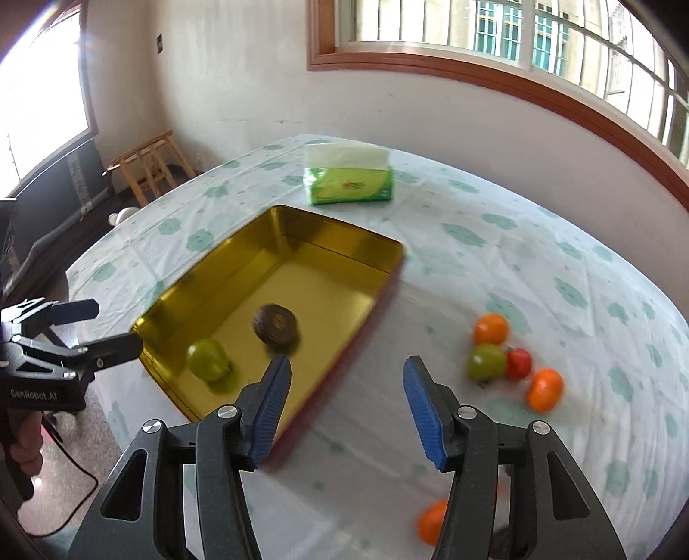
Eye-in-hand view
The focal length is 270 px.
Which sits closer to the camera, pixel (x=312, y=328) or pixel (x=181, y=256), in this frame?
Pixel (x=312, y=328)
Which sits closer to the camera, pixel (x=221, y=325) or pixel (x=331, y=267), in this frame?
Pixel (x=221, y=325)
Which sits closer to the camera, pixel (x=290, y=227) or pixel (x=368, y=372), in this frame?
Pixel (x=368, y=372)
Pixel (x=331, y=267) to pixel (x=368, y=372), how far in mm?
132 mm
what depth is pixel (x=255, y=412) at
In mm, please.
76 mm
